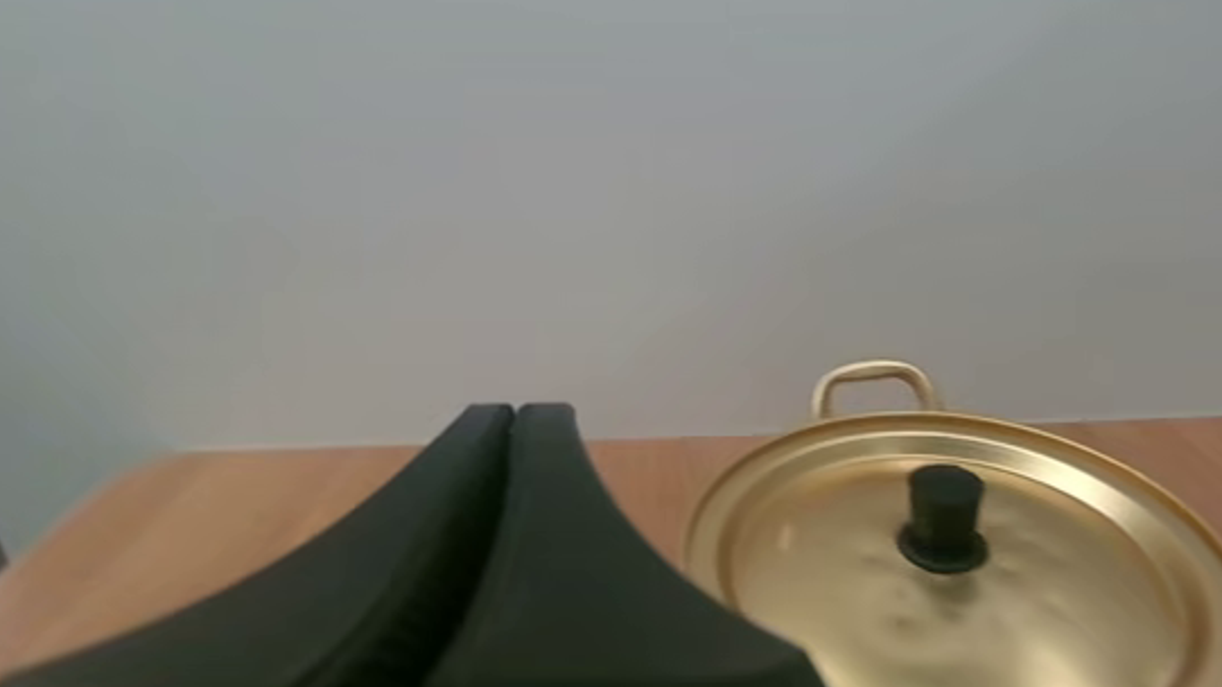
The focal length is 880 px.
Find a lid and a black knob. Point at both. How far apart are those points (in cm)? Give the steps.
Lid: pixel (1001, 599), depth ≈ 25.9 cm
Black knob: pixel (940, 538), depth ≈ 27.2 cm
Difference across the image ≈ 2.0 cm
Depth difference = 27.2 − 25.9 = 1.3 cm
Straight-line distance = √(difference across the image² + depth difference²) = √(2.0² + 1.3²) = 2.4 cm
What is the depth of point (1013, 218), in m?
0.453
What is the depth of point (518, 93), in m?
0.449
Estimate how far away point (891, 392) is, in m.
0.493
